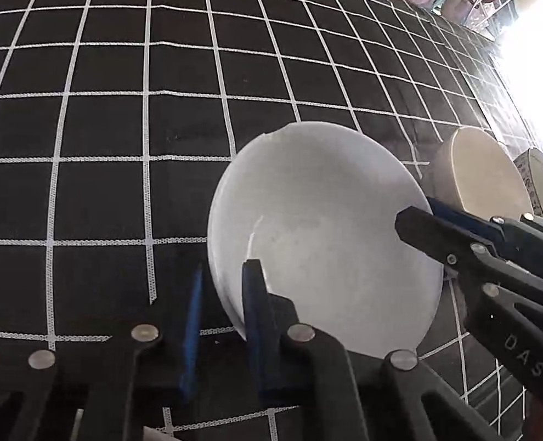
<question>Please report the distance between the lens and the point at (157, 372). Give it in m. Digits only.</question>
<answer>0.068</answer>
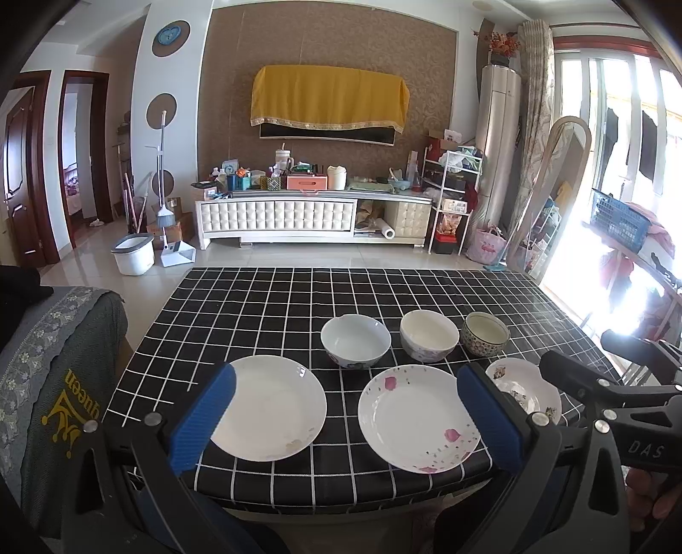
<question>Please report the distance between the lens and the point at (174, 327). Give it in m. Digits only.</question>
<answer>0.452</answer>
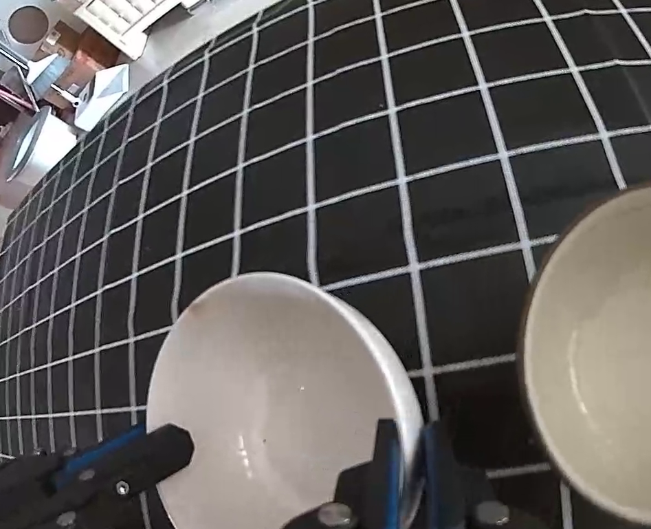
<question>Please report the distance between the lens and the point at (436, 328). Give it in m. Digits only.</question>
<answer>0.171</answer>
